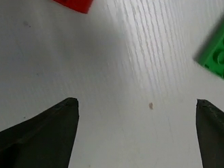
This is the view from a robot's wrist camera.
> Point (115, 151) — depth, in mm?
251 millimeters
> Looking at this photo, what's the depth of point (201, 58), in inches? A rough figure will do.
9 inches
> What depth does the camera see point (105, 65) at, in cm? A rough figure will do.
22 centimeters
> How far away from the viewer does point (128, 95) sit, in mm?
231 millimeters
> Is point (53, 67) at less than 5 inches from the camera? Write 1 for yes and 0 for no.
0
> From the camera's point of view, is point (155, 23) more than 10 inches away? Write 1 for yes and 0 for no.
0
